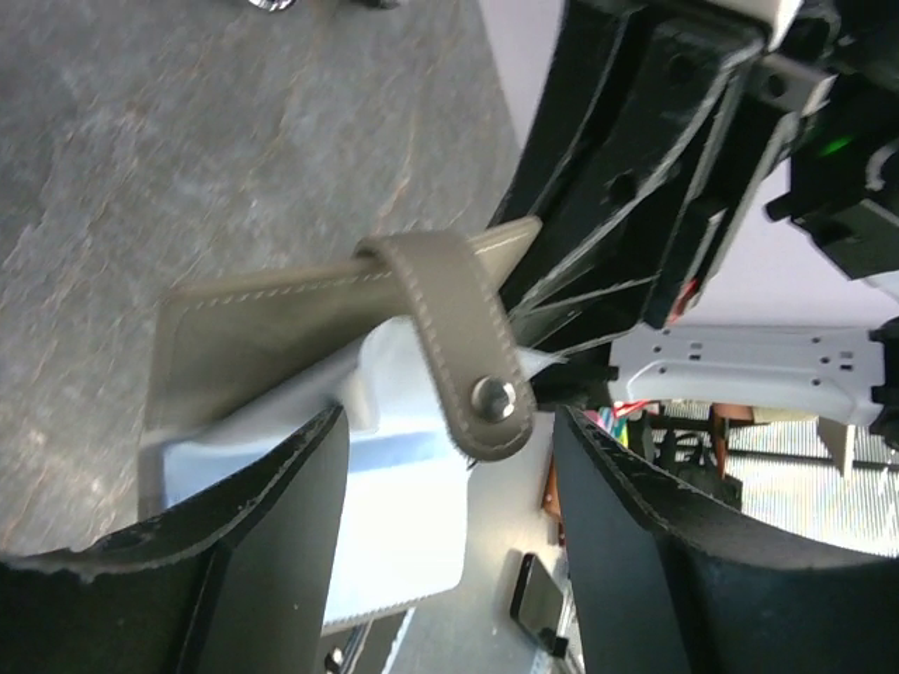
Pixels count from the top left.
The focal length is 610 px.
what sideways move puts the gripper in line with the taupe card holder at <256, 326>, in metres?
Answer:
Left by 0.038 metres
